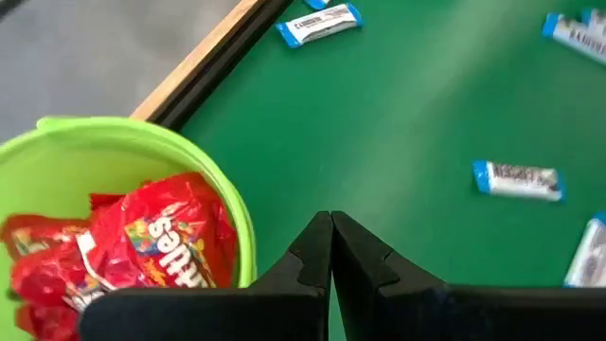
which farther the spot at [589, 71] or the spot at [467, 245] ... spot at [589, 71]
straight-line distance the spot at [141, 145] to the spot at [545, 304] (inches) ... 7
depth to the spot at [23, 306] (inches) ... 6
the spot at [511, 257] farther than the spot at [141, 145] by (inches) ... 4
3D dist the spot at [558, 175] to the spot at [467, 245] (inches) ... 5
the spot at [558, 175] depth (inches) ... 12
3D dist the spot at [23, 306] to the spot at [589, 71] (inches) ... 22
